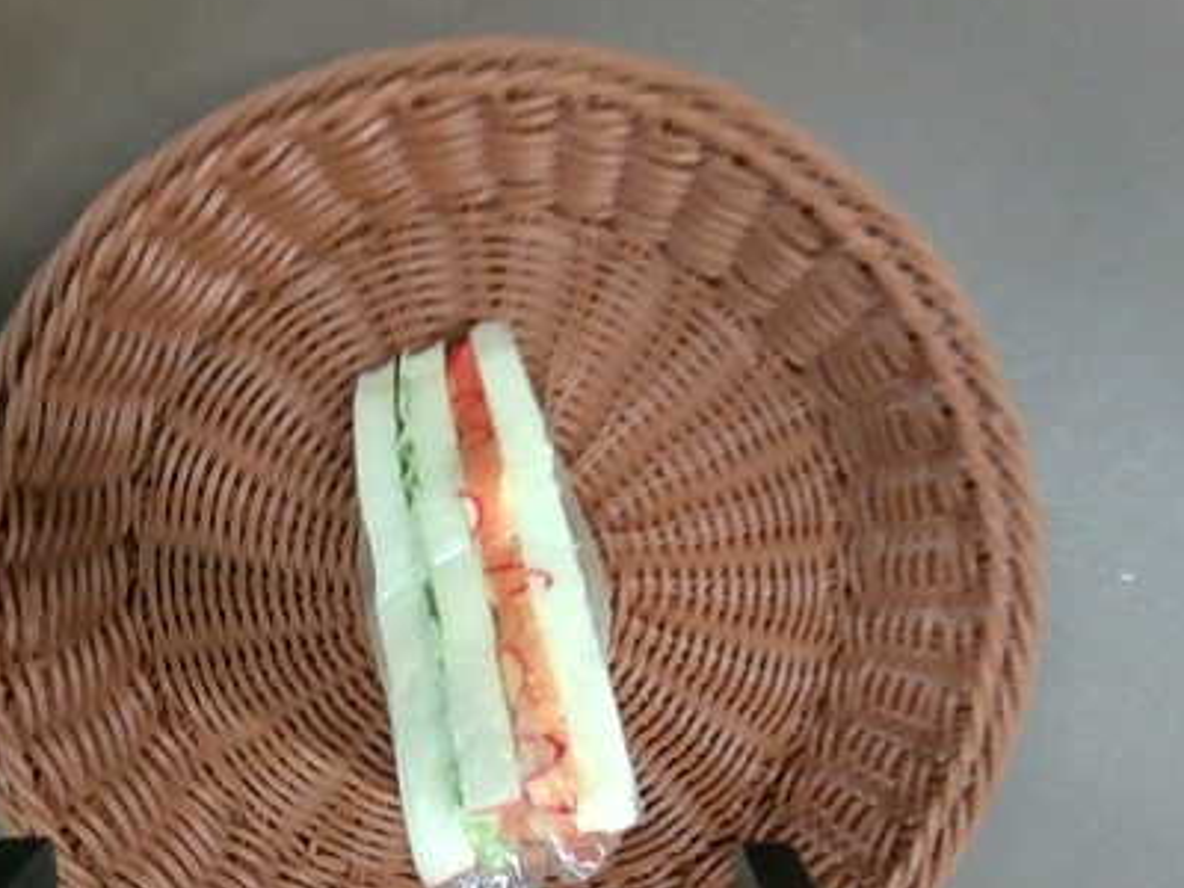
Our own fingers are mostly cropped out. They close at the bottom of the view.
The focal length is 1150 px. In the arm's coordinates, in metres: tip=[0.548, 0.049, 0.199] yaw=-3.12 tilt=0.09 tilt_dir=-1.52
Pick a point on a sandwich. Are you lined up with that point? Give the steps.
Sandwich: at (489, 614)
Spot straight below the gripper: (434, 695)
Offset right in the picture ≈ 0.012 m
Offset up in the picture ≈ 0.016 m
Picture right, in the arm's axes = (cos(yaw), sin(yaw)) = (cos(-3.12), sin(-3.12)) = (-1.000, -0.022)
Picture up, in the arm's axes = (-sin(yaw), cos(yaw)) = (0.022, -1.000)
Move = offset right × picture right + offset up × picture up = 0.012 × (-1.000, -0.022) + 0.016 × (0.022, -1.000) = (-0.012, -0.016) m
Goal = tip + move = (0.548, 0.049) + (-0.012, -0.016) = (0.536, 0.033) m
Length of the move = √((-0.012)² + (-0.016)²) = 0.02000 m
Lined up (within 0.02 m)? 0.02000 ≥ 0.02, so no
